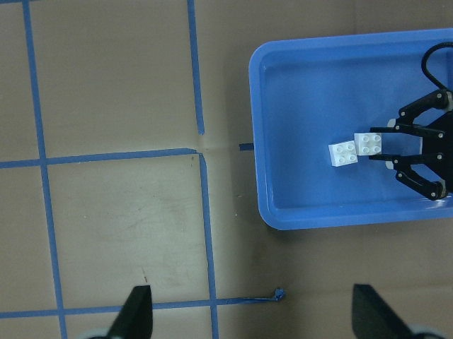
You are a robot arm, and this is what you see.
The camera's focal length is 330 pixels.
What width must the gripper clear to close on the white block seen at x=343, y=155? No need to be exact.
0.04 m
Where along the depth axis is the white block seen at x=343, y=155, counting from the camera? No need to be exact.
0.47 m
